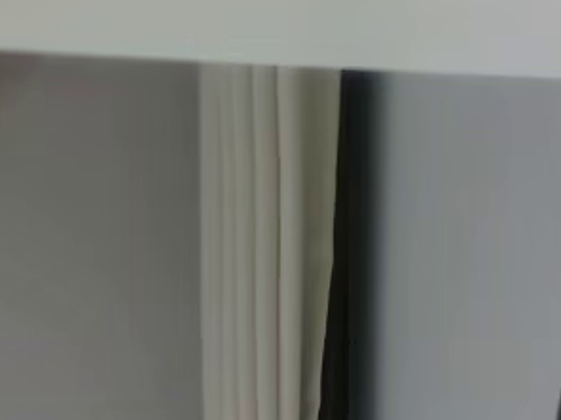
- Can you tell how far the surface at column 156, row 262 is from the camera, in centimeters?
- About 127.8 centimeters from the camera.
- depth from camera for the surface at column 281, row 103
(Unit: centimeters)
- Roughly 107.6 centimeters.
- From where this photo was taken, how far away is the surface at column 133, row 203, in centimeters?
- Around 127.7 centimeters.
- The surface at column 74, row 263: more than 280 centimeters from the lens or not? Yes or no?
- No
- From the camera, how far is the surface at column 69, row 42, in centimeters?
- That's 50.0 centimeters.
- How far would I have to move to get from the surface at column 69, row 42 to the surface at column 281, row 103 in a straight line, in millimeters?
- roughly 584 millimeters
